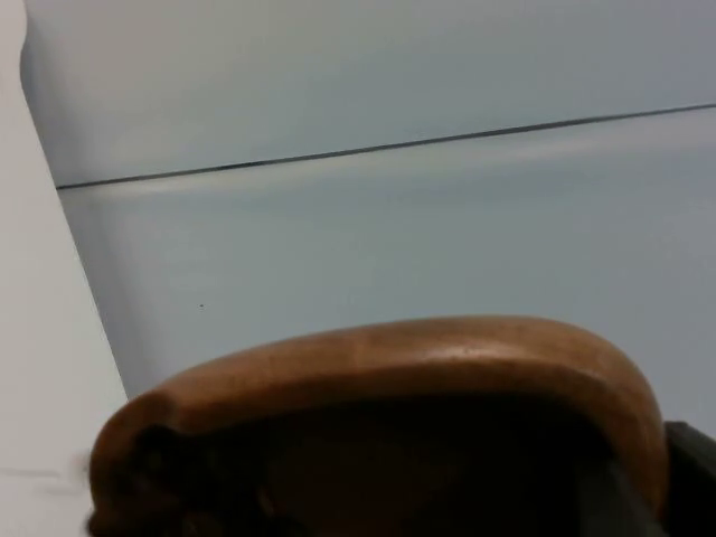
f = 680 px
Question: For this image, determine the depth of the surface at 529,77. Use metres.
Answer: Measured from the camera, the surface at 529,77 is 0.475 meters away.

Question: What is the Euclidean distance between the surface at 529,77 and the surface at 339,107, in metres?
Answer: The direct distance between the surface at 529,77 and the surface at 339,107 works out to 0.133 meters.

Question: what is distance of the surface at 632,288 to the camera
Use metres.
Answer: The range from the camera to the surface at 632,288 is 0.518 meters.

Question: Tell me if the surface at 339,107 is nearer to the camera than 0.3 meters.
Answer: no

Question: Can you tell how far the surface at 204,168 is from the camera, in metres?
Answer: The range from the camera to the surface at 204,168 is 0.514 meters.

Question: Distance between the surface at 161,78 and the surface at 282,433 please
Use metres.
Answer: A string stretched from the surface at 161,78 to the surface at 282,433 would measure 0.439 meters.

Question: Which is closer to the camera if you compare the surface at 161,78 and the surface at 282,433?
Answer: Measured from the camera, the closer of the surface at 161,78 and the surface at 282,433 is the surface at 282,433.

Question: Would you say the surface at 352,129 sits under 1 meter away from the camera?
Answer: yes

